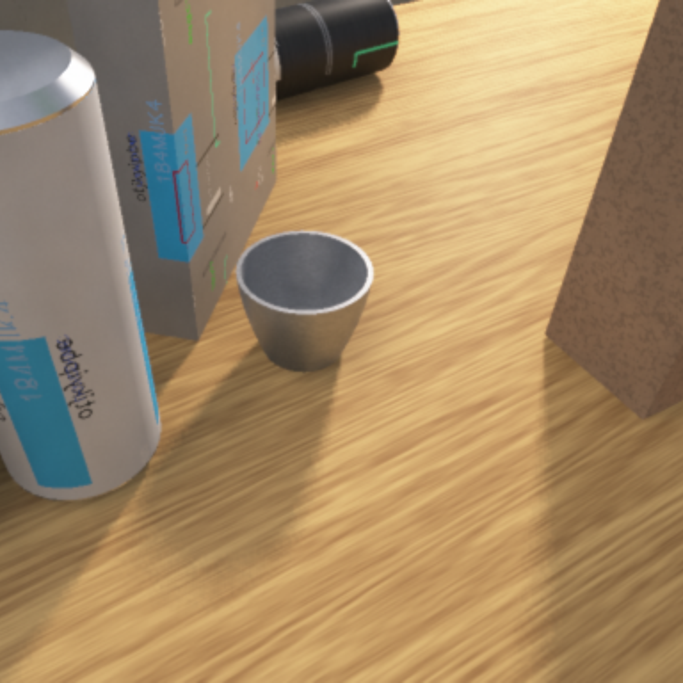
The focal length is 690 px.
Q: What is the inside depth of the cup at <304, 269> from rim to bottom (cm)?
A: 3.2
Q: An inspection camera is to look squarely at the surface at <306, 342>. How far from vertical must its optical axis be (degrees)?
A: 77
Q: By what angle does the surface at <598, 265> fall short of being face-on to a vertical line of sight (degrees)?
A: 90
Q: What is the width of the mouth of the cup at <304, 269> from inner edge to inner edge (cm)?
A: 4.8
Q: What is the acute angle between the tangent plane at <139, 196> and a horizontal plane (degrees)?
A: 90
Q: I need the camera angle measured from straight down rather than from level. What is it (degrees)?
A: 47
